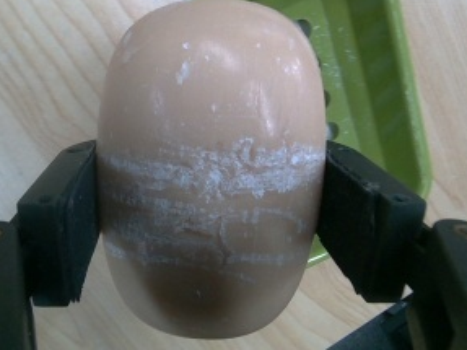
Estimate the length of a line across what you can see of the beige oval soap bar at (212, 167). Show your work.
Real size ≈ 4.8 cm
Endpoints: (98, 167), (322, 167)
Size in pixels = 322 − 98 = 224 px
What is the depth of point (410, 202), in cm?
6.4
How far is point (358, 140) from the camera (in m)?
0.173
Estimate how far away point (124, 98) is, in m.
0.070
